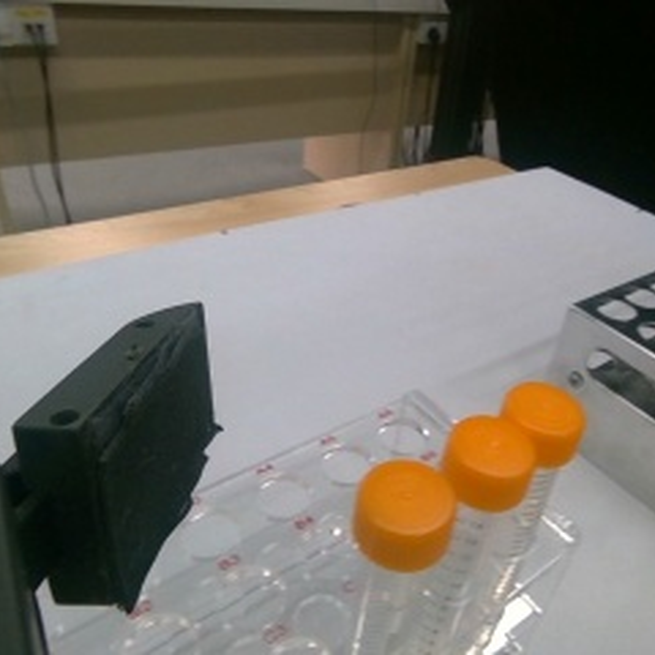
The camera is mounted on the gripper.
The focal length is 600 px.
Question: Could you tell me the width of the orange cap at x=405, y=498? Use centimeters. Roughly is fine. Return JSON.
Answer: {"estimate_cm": 2}

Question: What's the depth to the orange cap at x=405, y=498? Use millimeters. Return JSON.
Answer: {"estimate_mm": 119}

